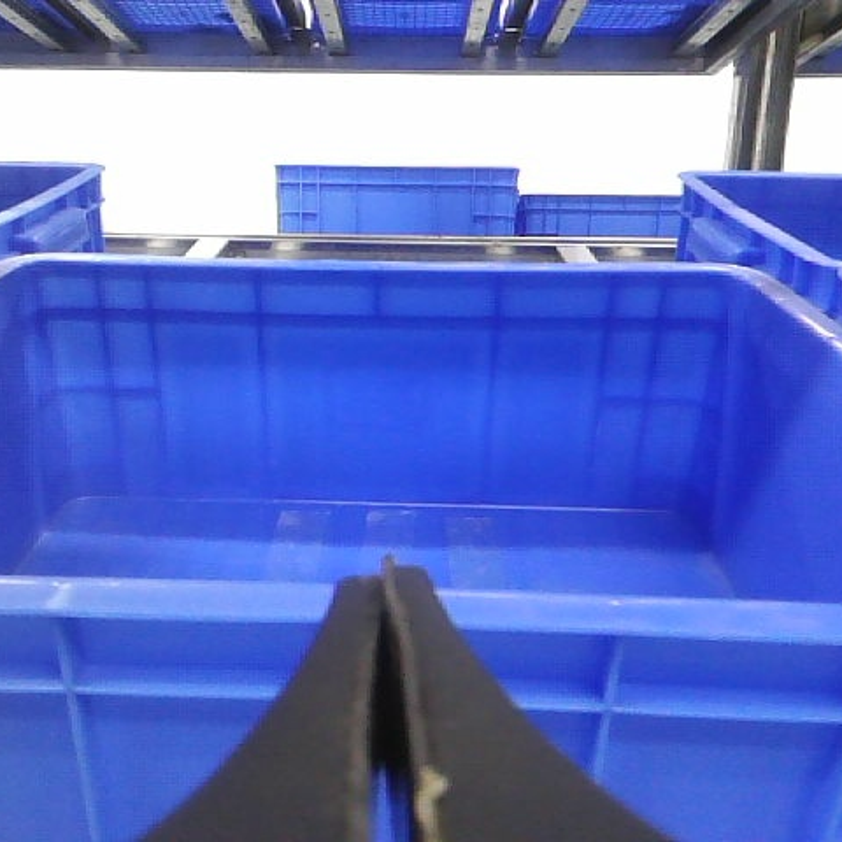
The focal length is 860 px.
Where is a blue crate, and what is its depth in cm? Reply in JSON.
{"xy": [323, 200], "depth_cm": 154.6}
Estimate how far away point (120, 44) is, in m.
2.037
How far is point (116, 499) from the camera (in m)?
0.560
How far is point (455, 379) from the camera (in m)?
0.521
